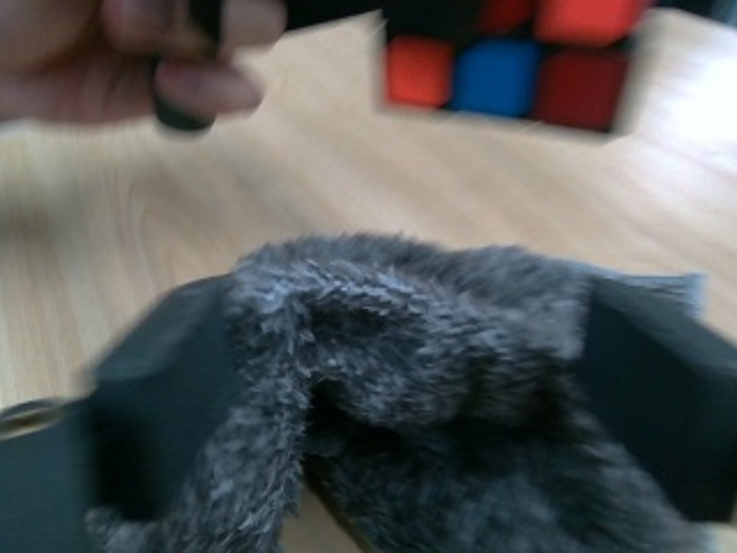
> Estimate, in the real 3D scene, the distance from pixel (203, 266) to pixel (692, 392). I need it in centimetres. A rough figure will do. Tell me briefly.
distance from pixel (203, 266) to pixel (692, 392) is roughly 20 cm
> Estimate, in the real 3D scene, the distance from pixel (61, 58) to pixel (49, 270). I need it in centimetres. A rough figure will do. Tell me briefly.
distance from pixel (61, 58) to pixel (49, 270) is roughly 9 cm
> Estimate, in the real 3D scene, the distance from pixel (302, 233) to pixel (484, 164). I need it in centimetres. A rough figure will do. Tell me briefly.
distance from pixel (302, 233) to pixel (484, 164) is roughly 11 cm
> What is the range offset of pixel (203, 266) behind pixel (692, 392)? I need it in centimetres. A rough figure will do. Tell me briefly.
Behind pixel (692, 392), at a greater camera distance, sits pixel (203, 266), by 16 cm.
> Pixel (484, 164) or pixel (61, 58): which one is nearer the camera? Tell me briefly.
For pixel (484, 164) versus pixel (61, 58), closer to the camera is pixel (61, 58).
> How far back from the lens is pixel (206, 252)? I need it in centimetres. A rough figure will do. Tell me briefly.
In camera coordinates, pixel (206, 252) has a depth of 23 cm.
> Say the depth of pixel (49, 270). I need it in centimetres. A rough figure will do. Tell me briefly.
From the lens, pixel (49, 270) is about 23 cm away.
